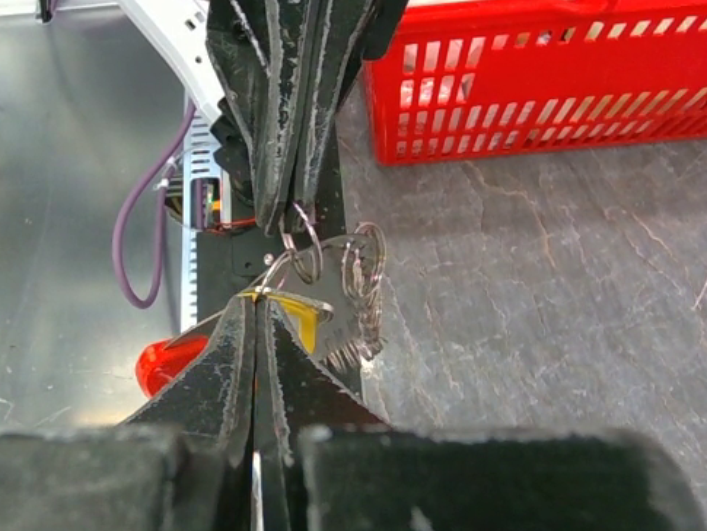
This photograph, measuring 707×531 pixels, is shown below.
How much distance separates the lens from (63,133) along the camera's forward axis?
0.624 m

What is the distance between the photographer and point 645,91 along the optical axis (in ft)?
1.743

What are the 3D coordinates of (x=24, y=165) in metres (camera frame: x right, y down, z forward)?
(-0.342, -0.104, 0.608)

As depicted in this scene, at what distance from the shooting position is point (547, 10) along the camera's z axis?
15.71 inches

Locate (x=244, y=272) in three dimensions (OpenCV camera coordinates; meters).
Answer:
(-0.102, 0.006, 0.576)

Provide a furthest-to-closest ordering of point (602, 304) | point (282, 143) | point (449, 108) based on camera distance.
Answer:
point (602, 304)
point (449, 108)
point (282, 143)

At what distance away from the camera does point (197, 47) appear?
1.493 ft

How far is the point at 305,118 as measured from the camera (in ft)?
0.506

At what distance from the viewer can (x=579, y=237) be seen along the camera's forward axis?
609mm

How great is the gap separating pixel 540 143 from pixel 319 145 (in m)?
0.500

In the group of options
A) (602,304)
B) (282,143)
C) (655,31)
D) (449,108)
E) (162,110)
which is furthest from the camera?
(162,110)

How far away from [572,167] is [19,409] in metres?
0.559

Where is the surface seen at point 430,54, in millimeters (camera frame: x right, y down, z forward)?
(54, -150, 450)

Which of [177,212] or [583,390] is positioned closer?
[583,390]

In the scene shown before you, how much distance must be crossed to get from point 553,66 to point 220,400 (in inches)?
17.98

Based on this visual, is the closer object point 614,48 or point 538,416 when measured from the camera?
point 614,48

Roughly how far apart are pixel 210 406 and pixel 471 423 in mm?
484

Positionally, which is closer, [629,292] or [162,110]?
[629,292]

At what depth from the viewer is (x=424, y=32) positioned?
1.341 feet

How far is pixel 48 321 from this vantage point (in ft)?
1.802

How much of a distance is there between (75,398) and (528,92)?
1.497 feet

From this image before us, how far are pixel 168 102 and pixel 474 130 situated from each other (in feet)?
1.035

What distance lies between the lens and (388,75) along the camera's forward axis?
1.525 ft
